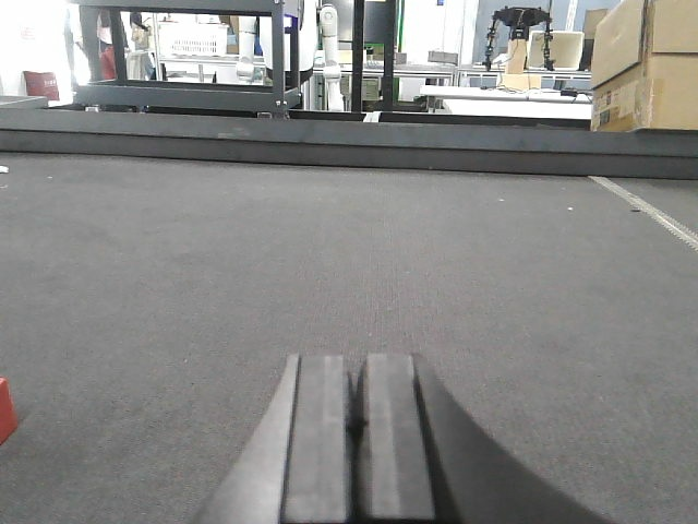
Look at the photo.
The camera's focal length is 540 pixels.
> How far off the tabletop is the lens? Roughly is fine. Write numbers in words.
Twenty-two centimetres
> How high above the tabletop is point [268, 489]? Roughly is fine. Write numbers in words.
Sixteen centimetres
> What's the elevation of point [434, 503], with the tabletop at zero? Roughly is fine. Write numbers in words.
Seventeen centimetres
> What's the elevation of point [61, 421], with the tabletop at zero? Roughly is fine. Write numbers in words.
Zero centimetres
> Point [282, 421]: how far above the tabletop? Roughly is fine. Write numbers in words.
Sixteen centimetres
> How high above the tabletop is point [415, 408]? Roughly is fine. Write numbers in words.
Sixteen centimetres
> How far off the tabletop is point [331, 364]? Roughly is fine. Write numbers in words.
Sixteen centimetres
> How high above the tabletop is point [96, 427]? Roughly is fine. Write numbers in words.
Zero centimetres
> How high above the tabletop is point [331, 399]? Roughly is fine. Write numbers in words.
Sixteen centimetres
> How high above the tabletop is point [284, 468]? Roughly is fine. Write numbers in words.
Sixteen centimetres
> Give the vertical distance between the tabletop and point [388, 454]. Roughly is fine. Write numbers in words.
Sixteen centimetres
